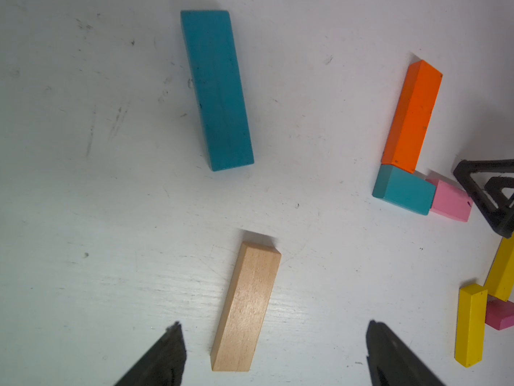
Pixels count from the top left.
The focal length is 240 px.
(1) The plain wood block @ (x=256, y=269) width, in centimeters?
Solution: About 3 cm
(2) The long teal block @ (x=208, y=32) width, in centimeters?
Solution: About 3 cm
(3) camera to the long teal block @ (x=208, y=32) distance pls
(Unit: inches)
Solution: About 6 in
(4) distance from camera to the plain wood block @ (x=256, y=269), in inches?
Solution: About 7 in
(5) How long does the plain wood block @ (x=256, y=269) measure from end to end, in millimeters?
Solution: About 91 mm
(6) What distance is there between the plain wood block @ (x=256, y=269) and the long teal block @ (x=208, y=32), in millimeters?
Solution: About 147 mm
